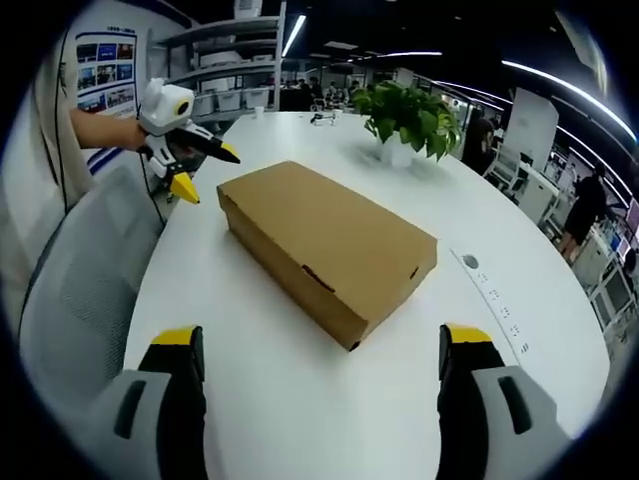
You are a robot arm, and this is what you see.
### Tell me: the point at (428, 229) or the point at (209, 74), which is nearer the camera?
the point at (428, 229)

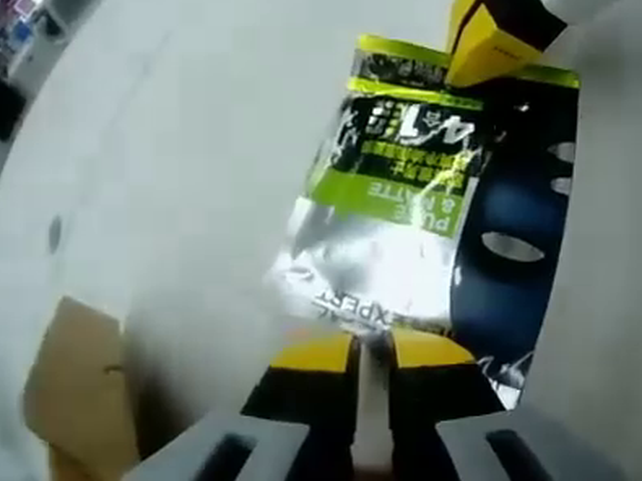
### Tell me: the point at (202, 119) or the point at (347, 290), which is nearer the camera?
the point at (347, 290)

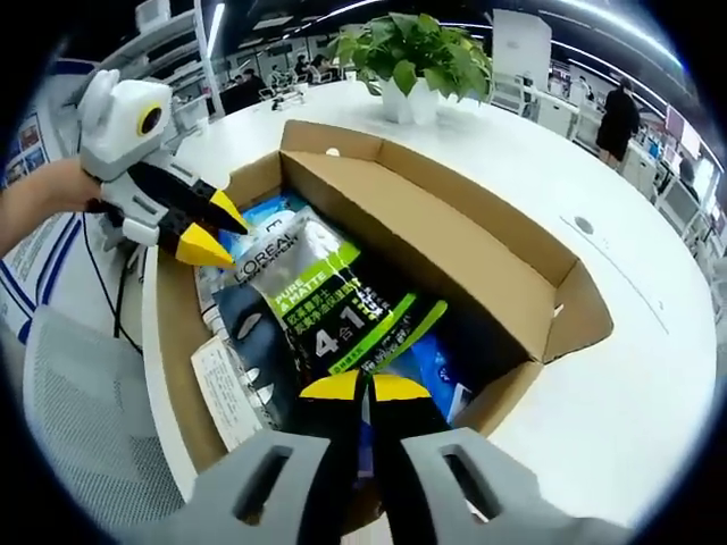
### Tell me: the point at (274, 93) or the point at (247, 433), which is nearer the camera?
the point at (247, 433)

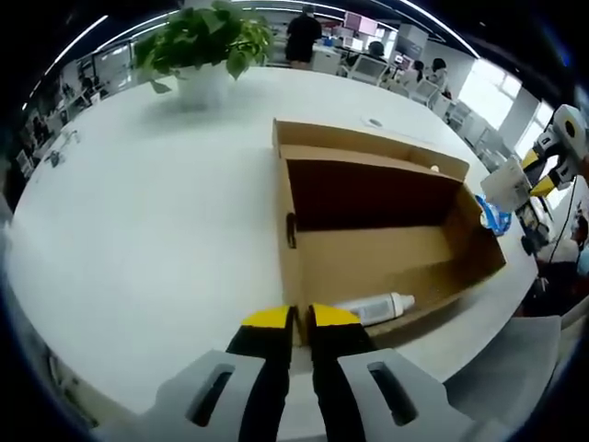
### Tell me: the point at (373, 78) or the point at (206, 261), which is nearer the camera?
the point at (206, 261)

